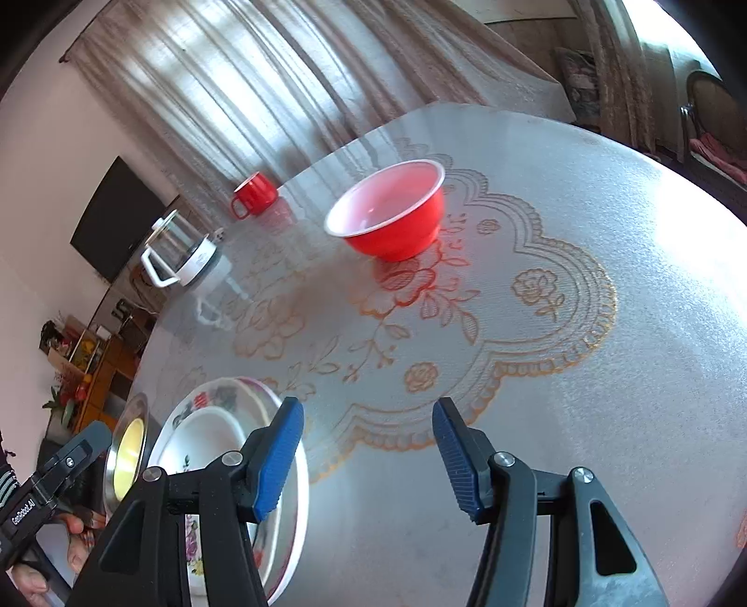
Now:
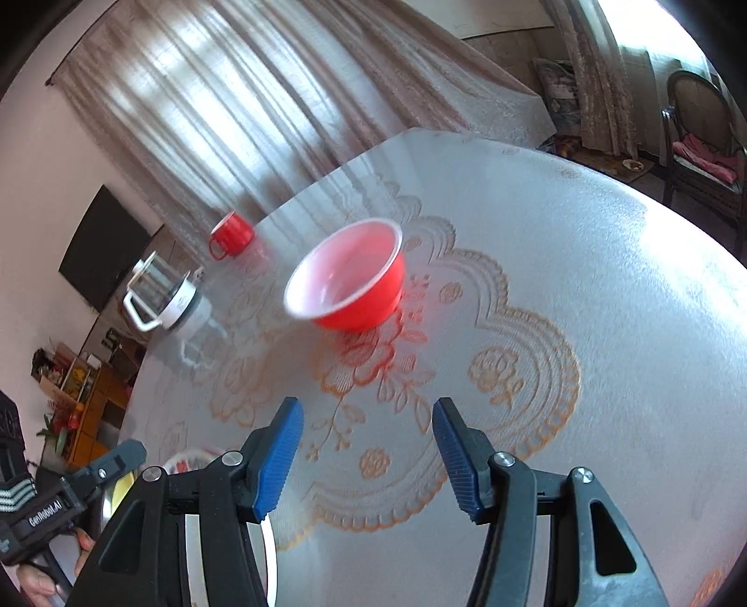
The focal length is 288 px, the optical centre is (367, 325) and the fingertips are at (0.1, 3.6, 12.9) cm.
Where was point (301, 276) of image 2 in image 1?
[341, 208]
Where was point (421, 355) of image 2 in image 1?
[463, 276]
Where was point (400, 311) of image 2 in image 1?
[439, 242]
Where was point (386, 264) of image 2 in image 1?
[428, 193]
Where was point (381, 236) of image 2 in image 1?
[422, 172]
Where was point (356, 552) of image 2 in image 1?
[401, 473]
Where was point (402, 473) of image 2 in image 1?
[452, 384]
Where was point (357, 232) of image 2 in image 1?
[397, 171]
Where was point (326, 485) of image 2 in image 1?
[366, 405]
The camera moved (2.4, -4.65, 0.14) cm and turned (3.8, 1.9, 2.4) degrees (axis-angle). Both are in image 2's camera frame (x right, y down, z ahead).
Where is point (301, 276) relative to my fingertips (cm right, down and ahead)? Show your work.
Match in image 1: (341, 208)
Lens distortion: too large to triangulate
Depth by eye ≈ 26.3 cm
Right of the camera ≈ -6.2 cm
Down from the camera ≈ -4.6 cm
Offset = (right, down, depth) - fingertips = (-6.2, -4.6, 26.3) - (0.1, 3.6, 12.9) = (-6.3, -8.2, 13.4) cm
Between the fingers? no
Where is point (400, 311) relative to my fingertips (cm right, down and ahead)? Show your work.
Match in image 1: (439, 242)
Lens distortion: too large to triangulate
Depth by eye ≈ 23.9 cm
Right of the camera = (x - centre x) × depth / focal length = (400 - 367) × 23.9 / 288 = 2.7 cm
Down from the camera = (y - centre y) × depth / focal length = (311 - 325) × 23.9 / 288 = -1.2 cm
Offset = (right, down, depth) - fingertips = (2.7, -1.2, 23.9) - (0.1, 3.6, 12.9) = (2.6, -4.8, 11.0) cm
Between the fingers? no
